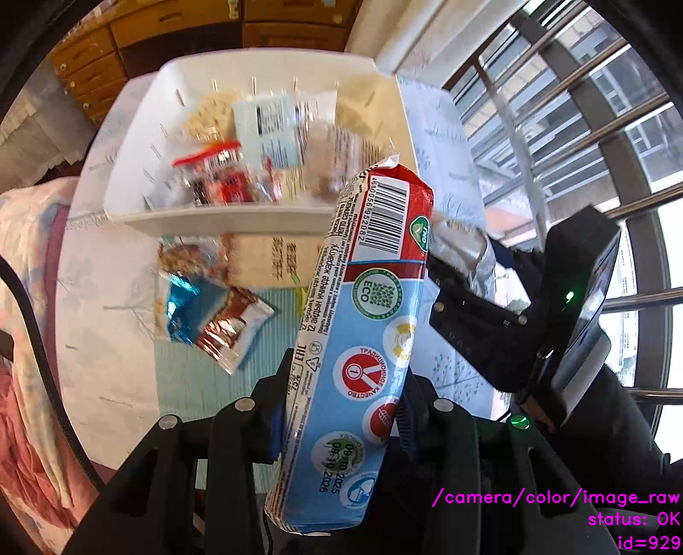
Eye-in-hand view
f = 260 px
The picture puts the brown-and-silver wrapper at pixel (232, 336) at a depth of 25.6 centimeters.
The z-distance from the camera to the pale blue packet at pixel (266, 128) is 25.6 centimeters.
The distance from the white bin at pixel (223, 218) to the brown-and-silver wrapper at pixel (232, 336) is 12.2 centimeters.
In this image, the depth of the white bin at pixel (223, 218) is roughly 21.7 centimeters.
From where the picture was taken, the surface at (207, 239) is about 26.3 centimeters away.
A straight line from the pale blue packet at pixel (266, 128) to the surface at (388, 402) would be 30.2 centimeters long.
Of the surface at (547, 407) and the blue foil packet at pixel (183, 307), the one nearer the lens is the surface at (547, 407).
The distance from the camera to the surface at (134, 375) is 23.4 centimeters.
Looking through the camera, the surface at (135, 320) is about 24.3 centimeters away.
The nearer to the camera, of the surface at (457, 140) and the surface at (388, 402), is the surface at (388, 402).
